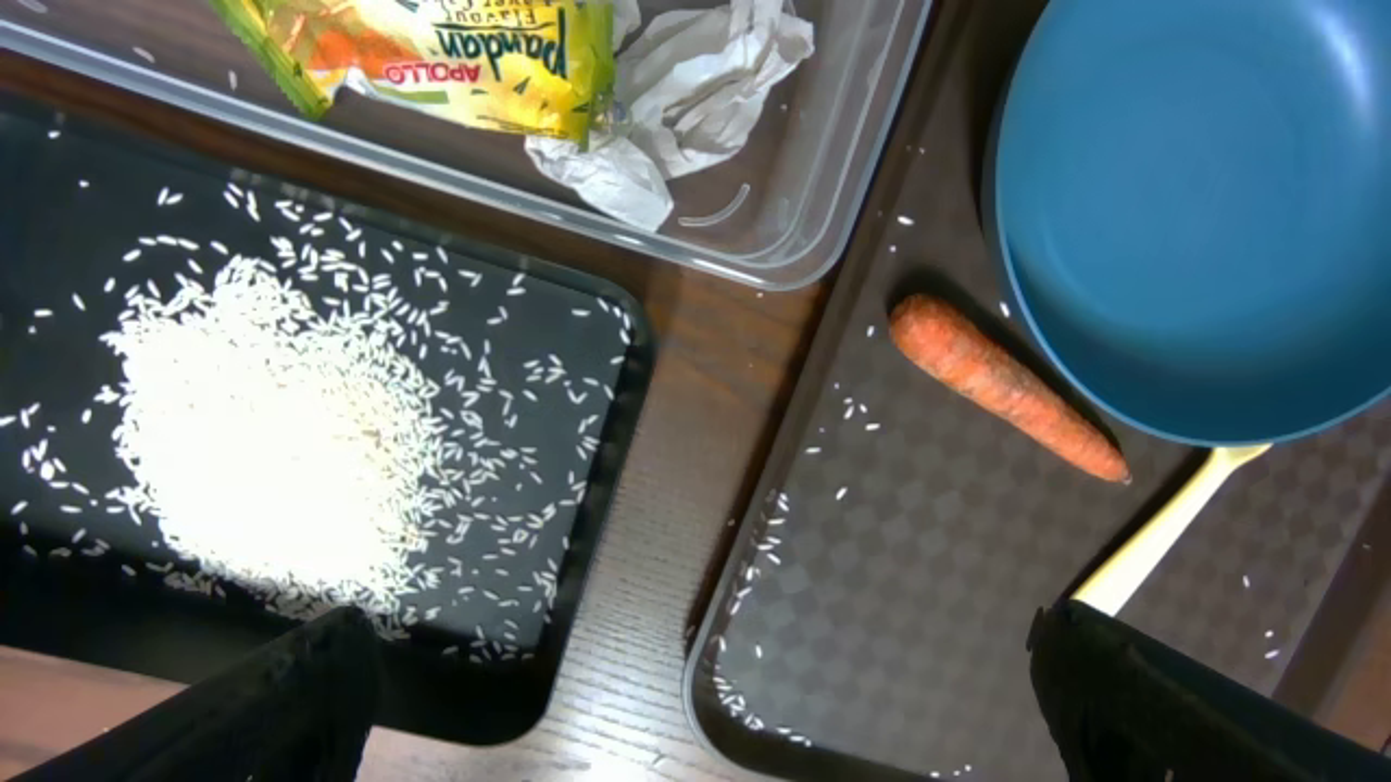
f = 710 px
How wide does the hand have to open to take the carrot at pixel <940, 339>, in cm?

about 2.1 cm

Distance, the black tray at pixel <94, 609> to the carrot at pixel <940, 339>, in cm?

about 35.0 cm

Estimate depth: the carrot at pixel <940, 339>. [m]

about 0.272 m

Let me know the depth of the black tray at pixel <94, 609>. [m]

about 0.278 m

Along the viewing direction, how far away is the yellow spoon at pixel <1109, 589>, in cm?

about 31.6 cm

